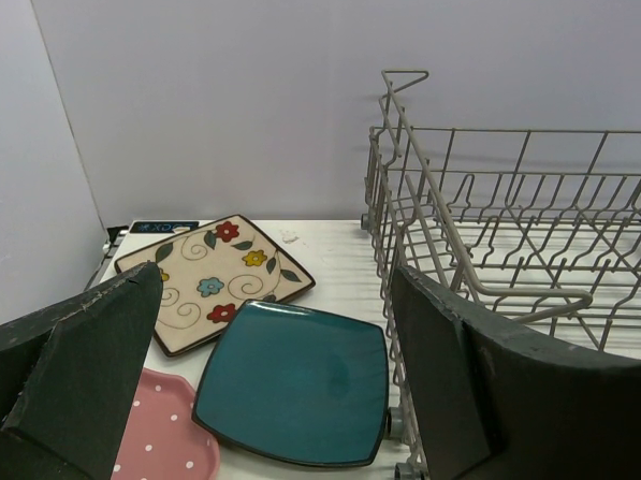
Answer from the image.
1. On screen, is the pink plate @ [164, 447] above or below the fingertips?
The pink plate @ [164, 447] appears below the fingertips in the picture.
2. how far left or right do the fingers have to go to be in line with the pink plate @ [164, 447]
Maybe 11.0 centimetres to the left.
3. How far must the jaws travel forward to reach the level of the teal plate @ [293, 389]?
6.0 centimetres more.
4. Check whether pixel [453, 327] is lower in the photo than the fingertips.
Yes.
